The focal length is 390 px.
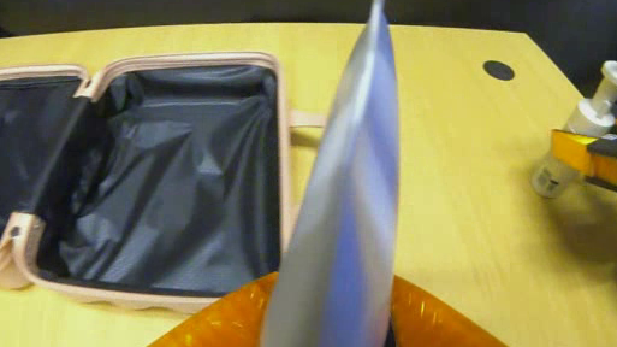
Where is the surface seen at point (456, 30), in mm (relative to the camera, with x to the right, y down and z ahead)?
(266, -283, 600)

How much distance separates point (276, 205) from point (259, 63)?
0.187 m

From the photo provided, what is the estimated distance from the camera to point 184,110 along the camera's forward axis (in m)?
0.437

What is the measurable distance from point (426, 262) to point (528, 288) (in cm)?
11.4

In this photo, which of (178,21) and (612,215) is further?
(178,21)

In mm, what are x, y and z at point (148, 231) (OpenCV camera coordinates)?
(-148, 66, 331)

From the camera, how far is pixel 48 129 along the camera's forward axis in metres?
0.350

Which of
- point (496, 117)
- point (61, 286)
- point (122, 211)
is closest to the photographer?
point (61, 286)

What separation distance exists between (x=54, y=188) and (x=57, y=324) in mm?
147

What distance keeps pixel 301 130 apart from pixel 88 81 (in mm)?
260

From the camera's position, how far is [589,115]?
0.286 m

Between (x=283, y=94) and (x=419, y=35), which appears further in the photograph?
(x=419, y=35)

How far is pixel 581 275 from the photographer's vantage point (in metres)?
0.323

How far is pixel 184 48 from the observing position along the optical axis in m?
0.541

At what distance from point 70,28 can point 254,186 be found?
0.495 meters

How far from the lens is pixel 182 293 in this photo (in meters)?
0.286

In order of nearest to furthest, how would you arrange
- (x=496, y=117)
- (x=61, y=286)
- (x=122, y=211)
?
(x=61, y=286) < (x=122, y=211) < (x=496, y=117)

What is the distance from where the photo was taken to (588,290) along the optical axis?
310 millimetres

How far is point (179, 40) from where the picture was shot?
552 millimetres

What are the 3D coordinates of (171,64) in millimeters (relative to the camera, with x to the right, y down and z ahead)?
(-165, -140, 412)

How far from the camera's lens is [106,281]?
292mm

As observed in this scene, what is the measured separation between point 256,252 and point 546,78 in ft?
1.791
